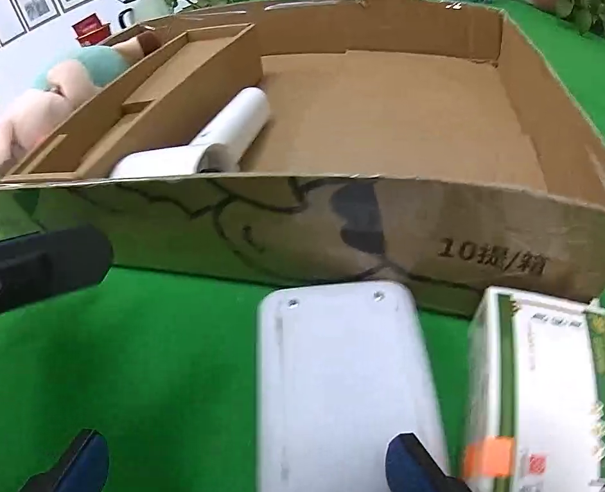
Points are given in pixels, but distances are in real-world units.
The distance separating point <246, 417> and point <87, 116> is roughly 9.8 inches.
In the real scene, point <340, 155> and point <494, 367> are separated by 7.2 inches, point to point.
Of point <130, 480> and point <455, 117>, the more distant from the viewpoint is point <455, 117>.
The depth of point <340, 155> is 10.6 inches.
